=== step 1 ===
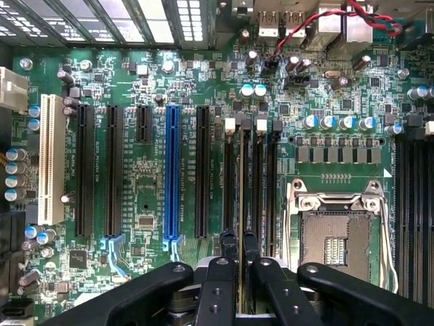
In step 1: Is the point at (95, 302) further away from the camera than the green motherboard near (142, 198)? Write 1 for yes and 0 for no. 0
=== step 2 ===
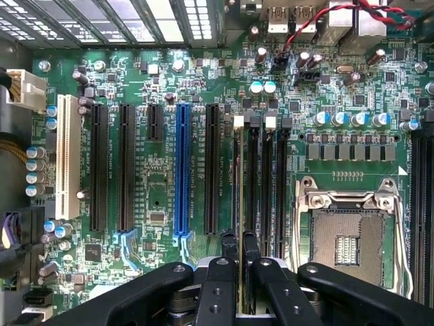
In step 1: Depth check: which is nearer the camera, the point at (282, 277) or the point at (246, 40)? the point at (282, 277)
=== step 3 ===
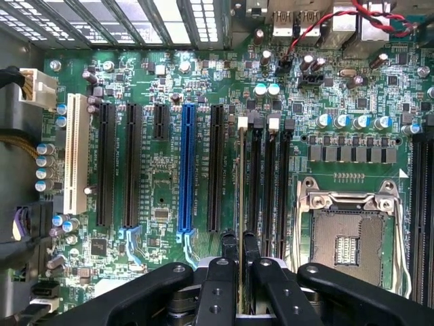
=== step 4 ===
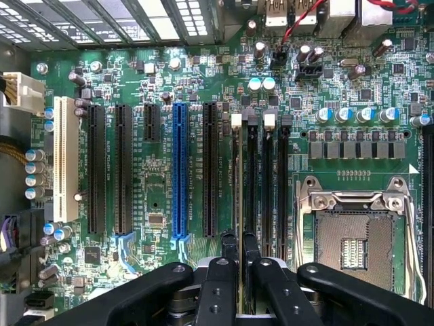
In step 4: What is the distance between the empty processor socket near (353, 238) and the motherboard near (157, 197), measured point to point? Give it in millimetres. 136 mm
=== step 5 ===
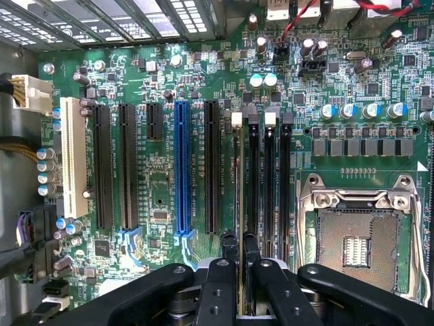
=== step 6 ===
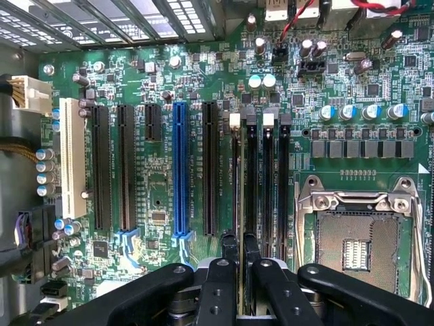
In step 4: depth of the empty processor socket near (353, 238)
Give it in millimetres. 175 mm
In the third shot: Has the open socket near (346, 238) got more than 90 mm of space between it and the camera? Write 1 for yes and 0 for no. 1
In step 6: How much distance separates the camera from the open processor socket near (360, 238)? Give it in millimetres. 171 mm
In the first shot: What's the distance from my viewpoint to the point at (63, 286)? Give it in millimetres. 186 mm
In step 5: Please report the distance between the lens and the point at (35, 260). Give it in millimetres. 185 mm
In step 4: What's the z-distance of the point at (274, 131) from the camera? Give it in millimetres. 180 mm
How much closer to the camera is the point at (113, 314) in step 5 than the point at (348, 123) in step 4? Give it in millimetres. 104 mm
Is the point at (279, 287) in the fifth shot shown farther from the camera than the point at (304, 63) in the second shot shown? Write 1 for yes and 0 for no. 0
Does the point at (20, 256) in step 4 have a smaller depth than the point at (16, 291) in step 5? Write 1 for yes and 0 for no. 1
